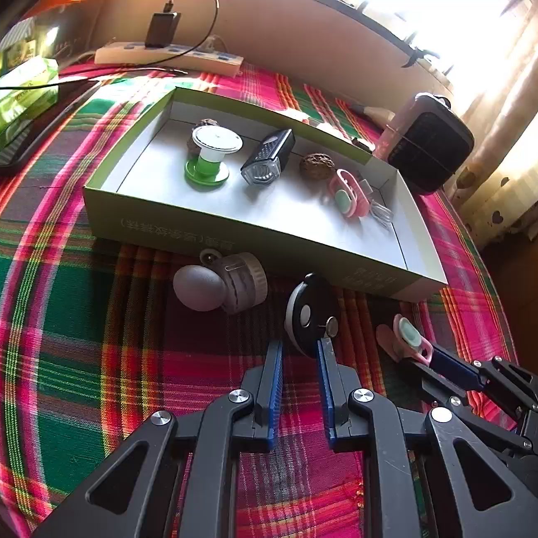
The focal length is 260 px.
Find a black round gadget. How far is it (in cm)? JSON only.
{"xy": [311, 314], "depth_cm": 12.1}
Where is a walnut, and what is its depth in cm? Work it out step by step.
Location: (317, 166)
Edges: (299, 167), (335, 167)
Span in pixels = 335 − 299 = 36 px
Actual span ≈ 3.0 cm
Distance = focal length × actual span / span in pixels = 260 × 3.0 / 36 = 21.7 cm
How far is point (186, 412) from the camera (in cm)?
9.4
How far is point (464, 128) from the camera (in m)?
0.24
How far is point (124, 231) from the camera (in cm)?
10.6
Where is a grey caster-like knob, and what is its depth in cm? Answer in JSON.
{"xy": [220, 285], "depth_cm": 10.5}
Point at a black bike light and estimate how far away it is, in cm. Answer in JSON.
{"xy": [266, 159], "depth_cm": 15.9}
